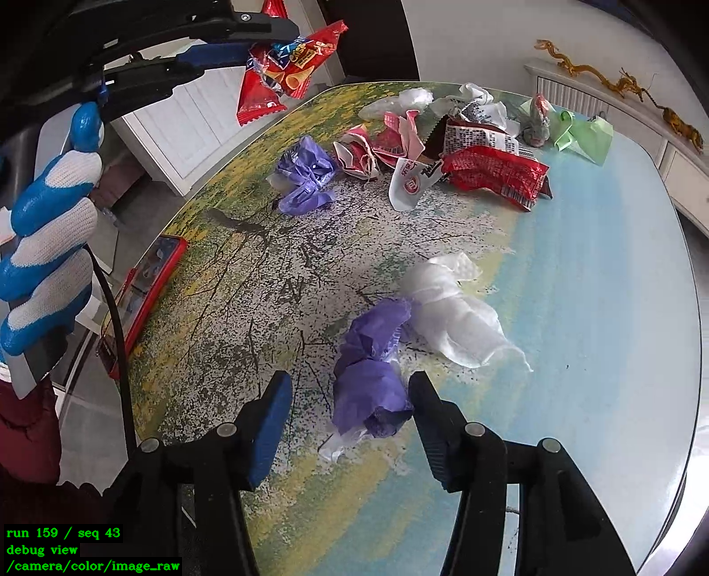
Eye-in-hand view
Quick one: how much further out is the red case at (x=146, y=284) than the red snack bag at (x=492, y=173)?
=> 69 millimetres
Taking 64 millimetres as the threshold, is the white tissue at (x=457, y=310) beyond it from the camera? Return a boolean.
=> True
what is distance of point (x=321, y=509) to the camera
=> 108 millimetres
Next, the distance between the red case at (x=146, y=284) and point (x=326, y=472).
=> 245 millimetres
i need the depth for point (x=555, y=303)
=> 124 millimetres
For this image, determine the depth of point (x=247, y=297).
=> 187 millimetres
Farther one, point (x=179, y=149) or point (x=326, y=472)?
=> Point (x=179, y=149)
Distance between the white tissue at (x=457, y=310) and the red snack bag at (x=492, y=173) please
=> 110 millimetres
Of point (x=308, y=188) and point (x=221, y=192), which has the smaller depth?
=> Point (x=308, y=188)
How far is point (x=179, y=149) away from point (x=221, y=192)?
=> 1593 millimetres
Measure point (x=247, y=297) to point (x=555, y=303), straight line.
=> 202 millimetres
